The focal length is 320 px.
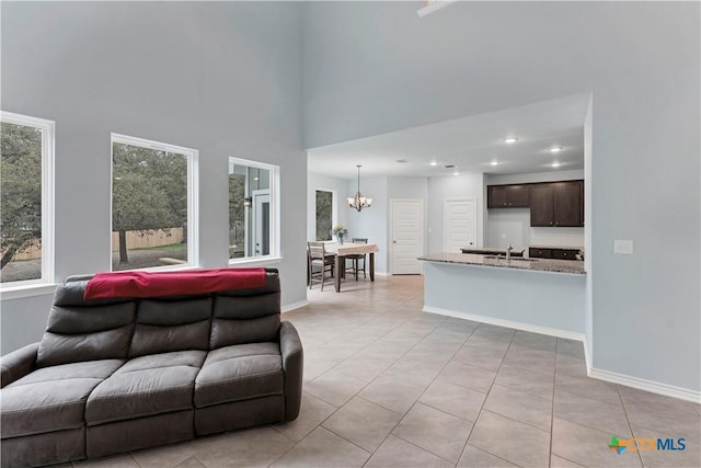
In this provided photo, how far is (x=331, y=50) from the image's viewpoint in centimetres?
488

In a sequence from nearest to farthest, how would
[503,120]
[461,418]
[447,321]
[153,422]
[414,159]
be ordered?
1. [153,422]
2. [461,418]
3. [503,120]
4. [447,321]
5. [414,159]

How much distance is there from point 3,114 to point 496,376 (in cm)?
472

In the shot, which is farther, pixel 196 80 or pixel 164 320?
pixel 196 80

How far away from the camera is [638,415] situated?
2.26m

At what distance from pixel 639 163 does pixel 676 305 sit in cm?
117

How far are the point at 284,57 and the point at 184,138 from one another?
220 centimetres

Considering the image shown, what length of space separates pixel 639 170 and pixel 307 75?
4.52m

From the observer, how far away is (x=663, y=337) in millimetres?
2590

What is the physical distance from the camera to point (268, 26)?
4719 mm

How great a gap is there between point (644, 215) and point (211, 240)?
4478 millimetres

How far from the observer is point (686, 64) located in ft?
8.11

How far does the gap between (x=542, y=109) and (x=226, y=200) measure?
12.8 feet

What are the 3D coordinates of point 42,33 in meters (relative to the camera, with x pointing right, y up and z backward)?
(-2.67, 1.74, -2.76)

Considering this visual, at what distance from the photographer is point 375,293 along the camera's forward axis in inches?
246

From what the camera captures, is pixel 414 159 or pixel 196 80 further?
pixel 414 159

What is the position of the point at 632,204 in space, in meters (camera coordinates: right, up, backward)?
(2.38, 0.25, -2.69)

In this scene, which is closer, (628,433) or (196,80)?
(628,433)

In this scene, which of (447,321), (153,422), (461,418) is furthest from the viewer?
(447,321)

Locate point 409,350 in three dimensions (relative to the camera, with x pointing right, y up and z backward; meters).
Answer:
(0.63, -1.26, -3.44)

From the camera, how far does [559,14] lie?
3049 millimetres

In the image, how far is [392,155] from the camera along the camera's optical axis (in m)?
5.77

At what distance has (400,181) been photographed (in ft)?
27.6
